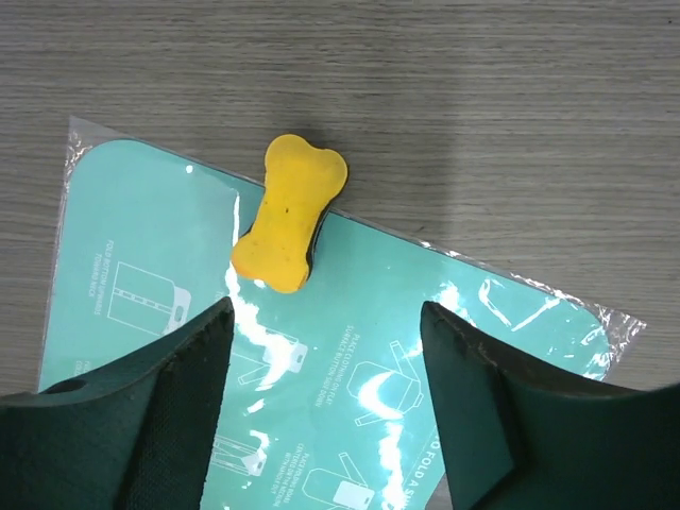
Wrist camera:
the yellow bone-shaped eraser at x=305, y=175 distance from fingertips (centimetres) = 7
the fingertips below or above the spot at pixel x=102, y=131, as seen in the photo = below
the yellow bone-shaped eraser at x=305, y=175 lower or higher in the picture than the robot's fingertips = higher
